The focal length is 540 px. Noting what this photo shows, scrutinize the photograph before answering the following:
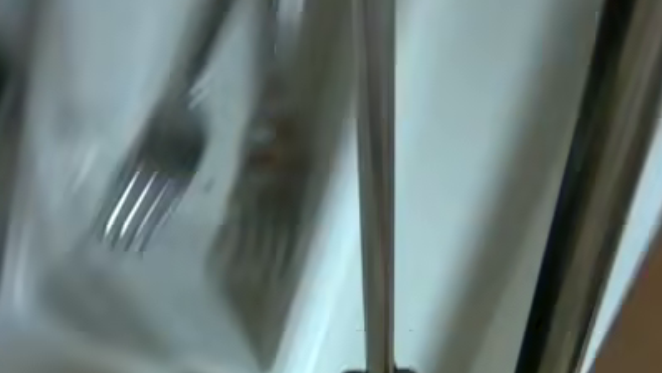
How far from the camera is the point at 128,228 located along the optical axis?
23.8 cm

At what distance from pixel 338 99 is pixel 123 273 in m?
0.120

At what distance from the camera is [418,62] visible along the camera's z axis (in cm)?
21.7

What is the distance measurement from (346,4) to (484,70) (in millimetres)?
61

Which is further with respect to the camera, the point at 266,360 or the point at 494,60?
the point at 266,360

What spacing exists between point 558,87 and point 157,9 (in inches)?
6.39

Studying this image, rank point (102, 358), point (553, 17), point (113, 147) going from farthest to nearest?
point (102, 358), point (113, 147), point (553, 17)

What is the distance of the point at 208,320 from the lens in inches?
9.67

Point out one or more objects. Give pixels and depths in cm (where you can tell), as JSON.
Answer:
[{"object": "thin metal utensil", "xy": [373, 155]}, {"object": "white tray", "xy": [483, 155], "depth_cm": 22.4}]

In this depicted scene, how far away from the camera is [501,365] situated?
244 millimetres

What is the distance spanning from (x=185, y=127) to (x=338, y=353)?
0.390 feet

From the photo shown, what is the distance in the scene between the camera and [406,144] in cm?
22.5

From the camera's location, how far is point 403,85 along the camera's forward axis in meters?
0.220

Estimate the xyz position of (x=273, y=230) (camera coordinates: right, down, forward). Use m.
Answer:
(-0.024, 0.019, 0.235)

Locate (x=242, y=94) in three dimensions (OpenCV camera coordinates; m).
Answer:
(-0.035, -0.037, 0.224)

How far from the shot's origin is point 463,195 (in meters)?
0.228

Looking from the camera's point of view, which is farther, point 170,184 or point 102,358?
point 102,358

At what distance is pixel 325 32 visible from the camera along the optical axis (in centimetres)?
21.7
